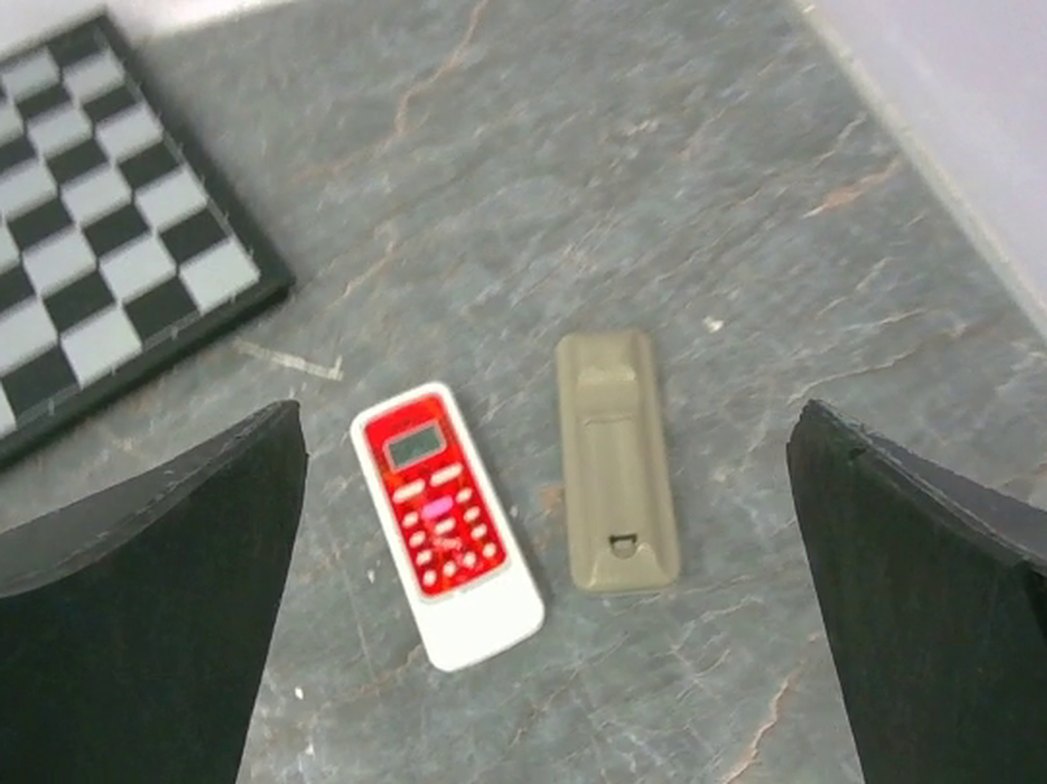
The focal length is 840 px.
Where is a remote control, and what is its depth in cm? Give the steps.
Position in the image: (466, 576)
Opposite edges: (388, 401), (495, 653)
Span in pixels = √((495 - 388)² + (653 - 401)²) = 274 px
True span ≈ 13.2 cm
Distance from the camera = focal length × true span / span in pixels = 840 × 13.2 / 274 = 40.5 cm
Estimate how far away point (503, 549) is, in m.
0.37
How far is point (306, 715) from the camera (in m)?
0.36
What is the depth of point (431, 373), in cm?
44.4
